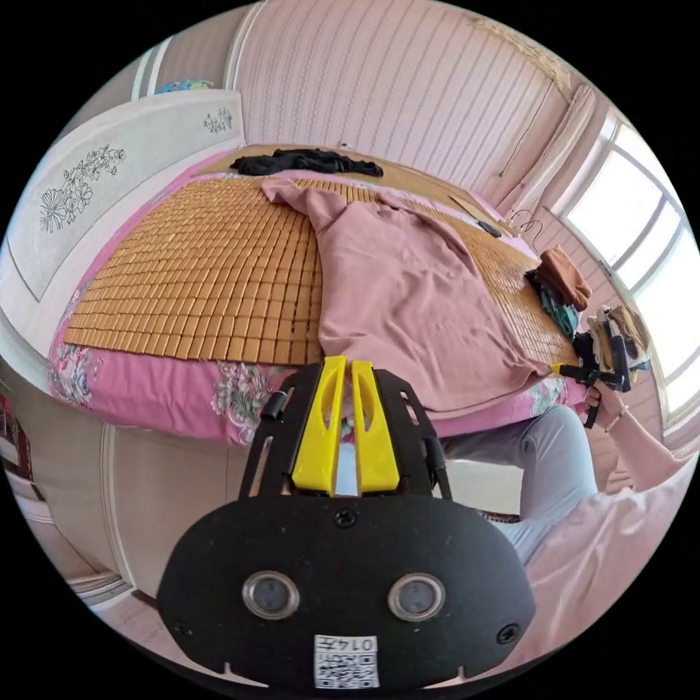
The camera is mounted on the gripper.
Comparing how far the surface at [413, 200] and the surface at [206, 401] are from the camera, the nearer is the surface at [206, 401].
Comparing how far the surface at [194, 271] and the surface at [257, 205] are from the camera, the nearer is the surface at [194, 271].
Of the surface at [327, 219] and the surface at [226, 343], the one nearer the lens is the surface at [226, 343].
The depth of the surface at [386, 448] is 0.072m.
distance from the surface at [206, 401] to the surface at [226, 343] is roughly 0.099m
